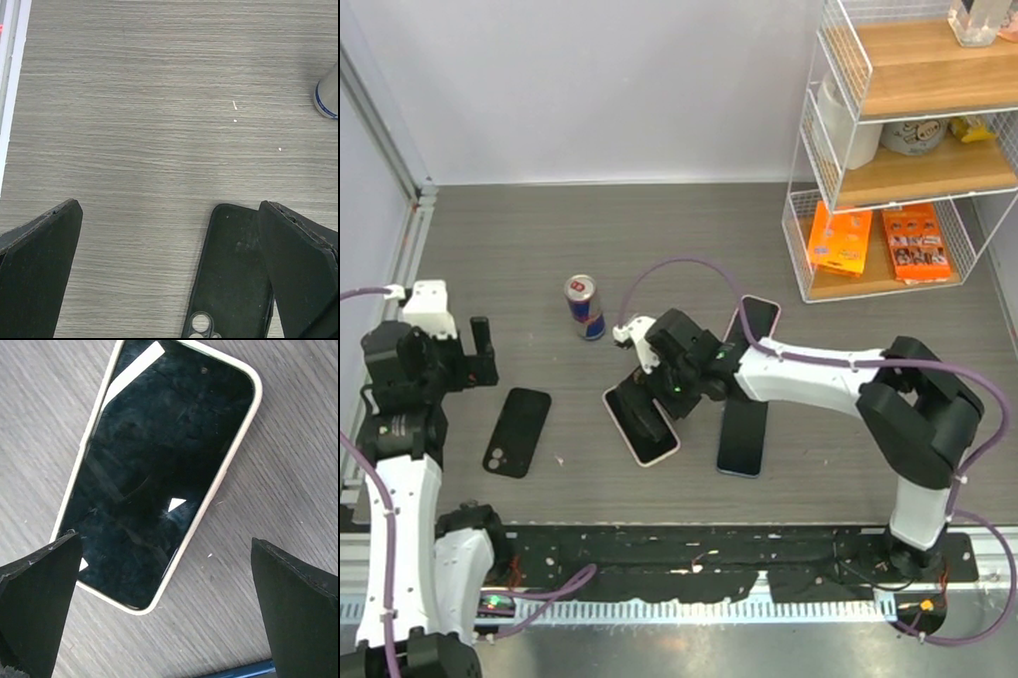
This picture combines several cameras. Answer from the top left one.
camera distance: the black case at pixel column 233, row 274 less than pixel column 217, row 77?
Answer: Yes.
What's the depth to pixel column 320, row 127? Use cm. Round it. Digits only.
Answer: 32
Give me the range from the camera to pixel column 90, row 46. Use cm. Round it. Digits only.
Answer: 35
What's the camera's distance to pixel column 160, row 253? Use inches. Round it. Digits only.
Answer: 12
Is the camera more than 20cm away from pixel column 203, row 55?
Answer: Yes.
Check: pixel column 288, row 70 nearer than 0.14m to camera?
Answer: No.
